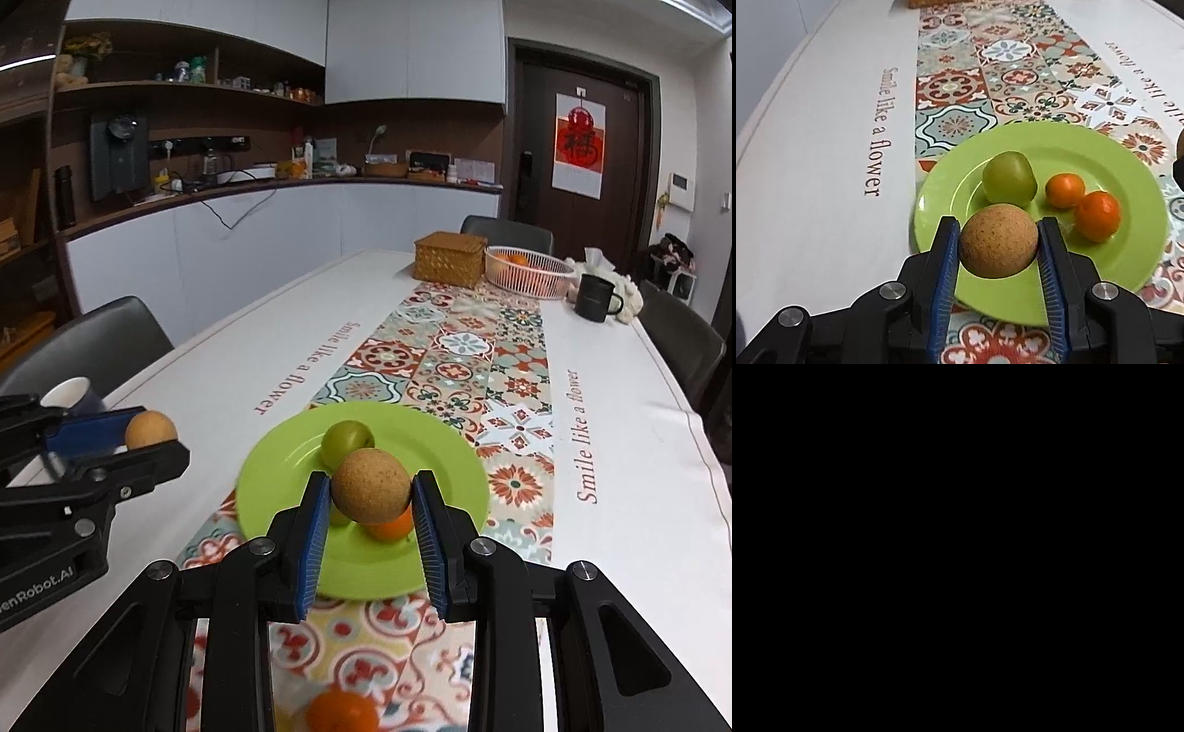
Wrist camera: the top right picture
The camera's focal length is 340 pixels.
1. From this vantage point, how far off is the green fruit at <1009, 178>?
Approximately 10.9 inches
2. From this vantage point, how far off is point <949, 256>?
Approximately 4.3 inches
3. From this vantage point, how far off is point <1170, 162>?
Approximately 12.6 inches
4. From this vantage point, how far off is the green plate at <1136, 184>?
Approximately 11.3 inches
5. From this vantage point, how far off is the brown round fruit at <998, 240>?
Approximately 4.3 inches
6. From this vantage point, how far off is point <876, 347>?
Approximately 2.7 inches
